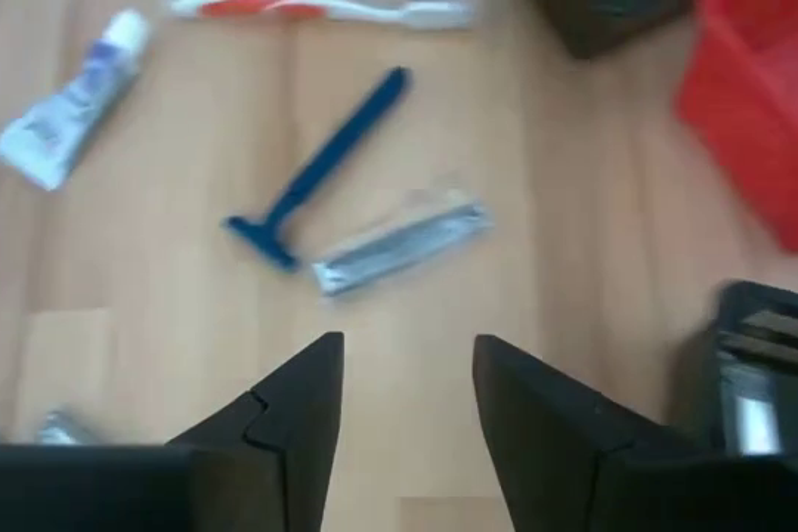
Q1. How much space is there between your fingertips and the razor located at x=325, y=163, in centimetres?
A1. 13.2 centimetres from the fingertips.

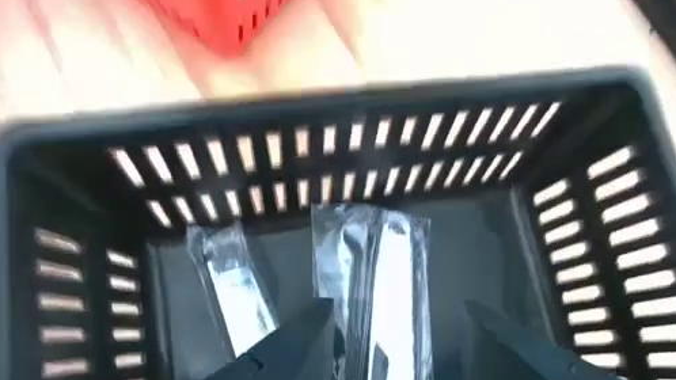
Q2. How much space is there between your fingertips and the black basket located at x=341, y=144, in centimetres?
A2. 4.6 centimetres from the fingertips.

